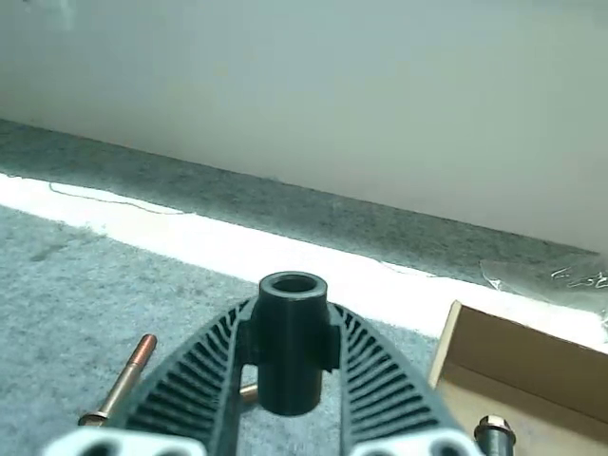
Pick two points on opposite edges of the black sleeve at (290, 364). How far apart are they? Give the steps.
Physical size ≈ 4.0 cm
Opposite edges: (282, 415), (306, 273)
Apparent size = √((306 - 282)² + (415 - 273)²) = 144 px
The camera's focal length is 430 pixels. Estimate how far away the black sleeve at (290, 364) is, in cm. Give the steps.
Distance = focal length × physical size / apparent size = 430 × 4.0 / 144 = 11.9 cm
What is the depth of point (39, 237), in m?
0.362
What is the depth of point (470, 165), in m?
0.433
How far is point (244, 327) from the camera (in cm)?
11.4
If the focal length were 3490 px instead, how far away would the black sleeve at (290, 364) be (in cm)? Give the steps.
Distance = focal length × physical size / apparent size = 3490 × 4.0 / 144 = 96.9 cm
